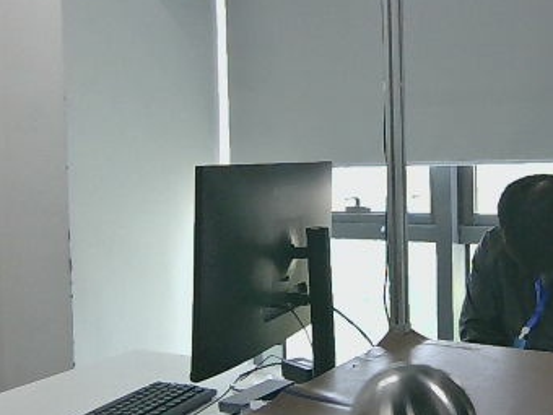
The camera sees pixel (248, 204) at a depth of 1.24 metres.
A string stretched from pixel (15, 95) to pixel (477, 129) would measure 1.50 metres.
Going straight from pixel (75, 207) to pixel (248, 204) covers 1.34 metres.
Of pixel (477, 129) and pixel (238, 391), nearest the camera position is pixel (238, 391).
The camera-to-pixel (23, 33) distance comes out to 2.45 metres.
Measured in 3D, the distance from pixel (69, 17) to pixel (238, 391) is 1.42 metres.
